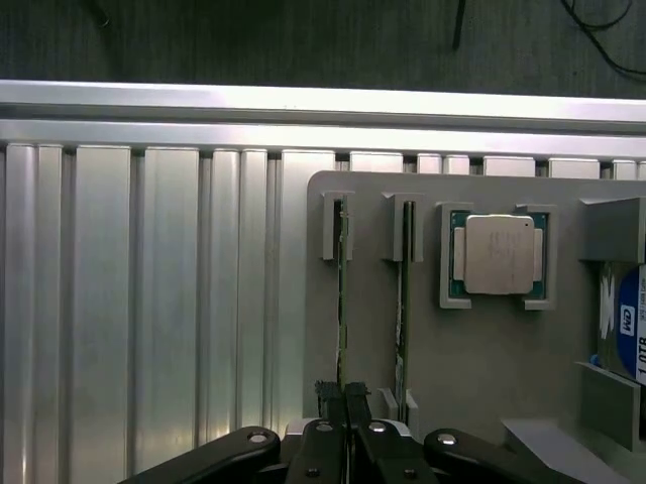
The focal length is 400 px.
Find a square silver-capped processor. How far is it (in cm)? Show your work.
Location: (499, 251)
Edge pixels: (499, 215), (499, 293)
Apparent span = 293 - 215 = 78 px
Actual span ≈ 4.3 cm
Depth = focal length · actual span / apparent span = 400 · 4.3 / 78 = 22.1 cm
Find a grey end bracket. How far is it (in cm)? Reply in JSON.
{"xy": [330, 197], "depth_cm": 20.5}
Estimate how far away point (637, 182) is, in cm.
23.4
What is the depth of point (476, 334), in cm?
22.7
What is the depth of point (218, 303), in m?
0.23
